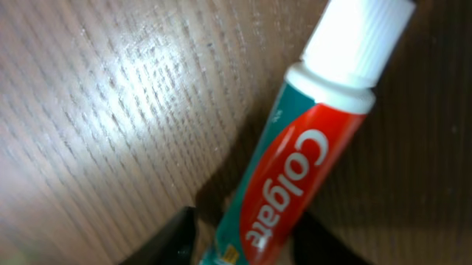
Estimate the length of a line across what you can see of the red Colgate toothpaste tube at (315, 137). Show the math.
True span ≈ 2.0 cm
Endpoints: (269, 116), (342, 149)
Apparent span = √((342 − 269)² + (149 − 116)²) = 80 px
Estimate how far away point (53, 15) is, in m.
0.073
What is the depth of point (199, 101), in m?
0.081
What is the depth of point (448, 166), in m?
0.081
